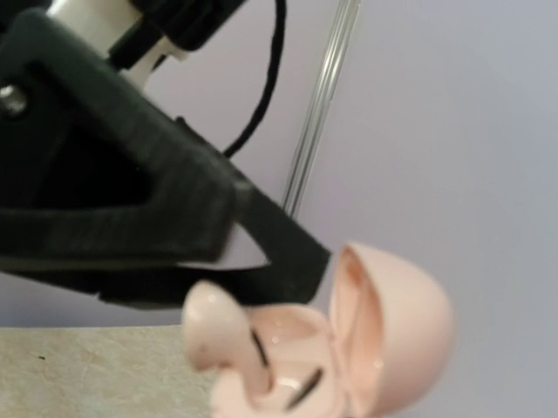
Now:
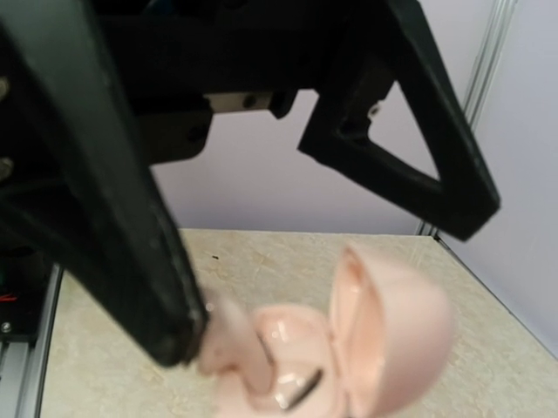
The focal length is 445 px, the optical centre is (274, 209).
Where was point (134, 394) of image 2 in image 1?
out of view
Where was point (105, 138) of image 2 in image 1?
moved
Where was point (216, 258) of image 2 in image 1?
[43, 358]
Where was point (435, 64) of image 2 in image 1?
moved
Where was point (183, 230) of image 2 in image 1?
[5, 329]
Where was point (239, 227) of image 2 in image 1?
[67, 324]
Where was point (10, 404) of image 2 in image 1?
out of view
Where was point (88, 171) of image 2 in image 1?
moved
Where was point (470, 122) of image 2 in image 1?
[292, 210]
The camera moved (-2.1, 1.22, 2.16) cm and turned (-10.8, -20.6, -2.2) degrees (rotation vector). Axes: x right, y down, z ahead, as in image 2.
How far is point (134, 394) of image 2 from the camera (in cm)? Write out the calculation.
In image 1: out of view, so can't triangulate
Depth ≈ 42.7 cm
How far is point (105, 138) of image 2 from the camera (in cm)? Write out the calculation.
In image 1: it moved, so can't triangulate
Depth ≈ 6.1 cm
